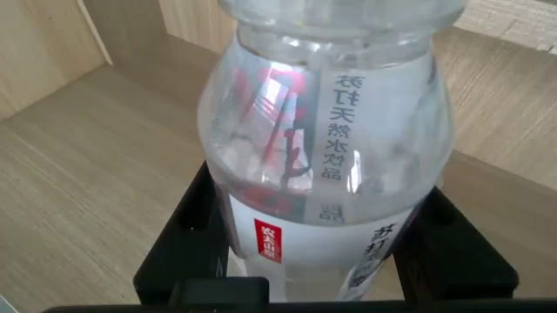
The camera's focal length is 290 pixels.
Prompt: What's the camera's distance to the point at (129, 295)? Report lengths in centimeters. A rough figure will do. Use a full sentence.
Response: Judging by eye, the point at (129, 295) is 28 cm from the camera.

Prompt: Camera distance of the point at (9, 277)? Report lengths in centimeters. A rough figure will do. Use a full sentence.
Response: The point at (9, 277) has a depth from the camera of 28 cm.

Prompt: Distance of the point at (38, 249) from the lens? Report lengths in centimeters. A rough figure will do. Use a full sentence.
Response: The estimated depth of the point at (38, 249) from the camera is 30 cm.

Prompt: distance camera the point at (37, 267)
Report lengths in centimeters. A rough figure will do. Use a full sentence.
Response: The point at (37, 267) lies at roughly 29 cm from the camera.

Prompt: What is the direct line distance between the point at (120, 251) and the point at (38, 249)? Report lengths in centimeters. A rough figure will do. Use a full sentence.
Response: The distance of the point at (120, 251) from the point at (38, 249) is about 9 cm.

